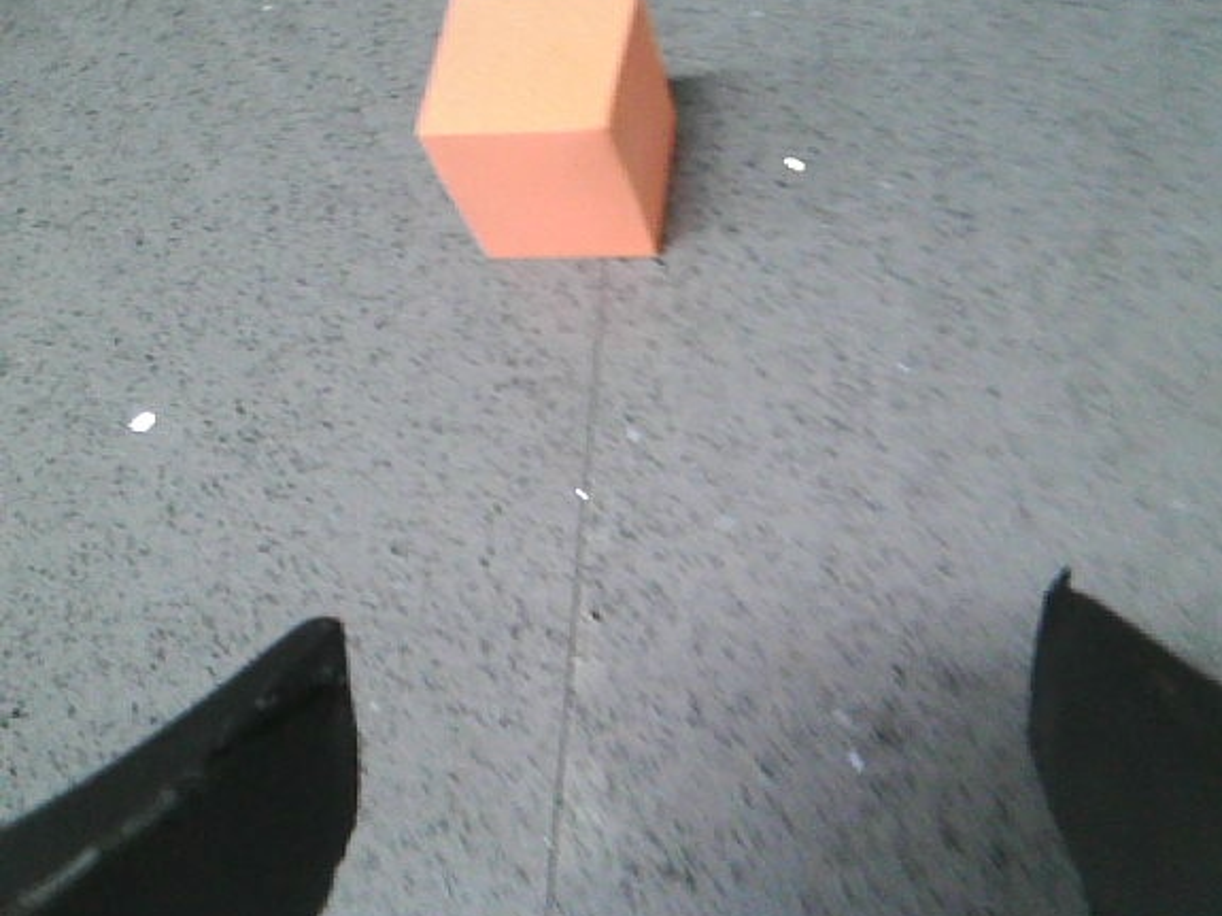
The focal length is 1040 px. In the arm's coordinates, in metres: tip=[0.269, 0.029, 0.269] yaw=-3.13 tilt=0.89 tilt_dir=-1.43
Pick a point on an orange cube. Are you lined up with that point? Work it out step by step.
Orange cube: pixel (545, 130)
Spot straight below the gripper: (802, 853)
Gap right in the picture ≈ -0.056 m
Gap up in the picture ≈ 0.184 m
Picture right, in the arm's axes = (cos(yaw), sin(yaw)) = (cos(-3.13), sin(-3.13)) = (-1.000, -0.012)
Picture up, in the arm's axes = (-sin(yaw), cos(yaw)) = (0.012, -1.000)
Move = gap right * picture right + gap up * picture up = -0.056 * (-1.000, -0.012) + 0.184 * (0.012, -1.000) = (0.058, -0.183) m
New position = tip + move = (0.269, 0.029) + (0.058, -0.183) = (0.327, -0.154) m
Distance to move = sqrt(0.058^2 + (-0.183)^2) = 0.192 m
Lined up (within 0.02 m)? 0.192 >= 0.02, so no
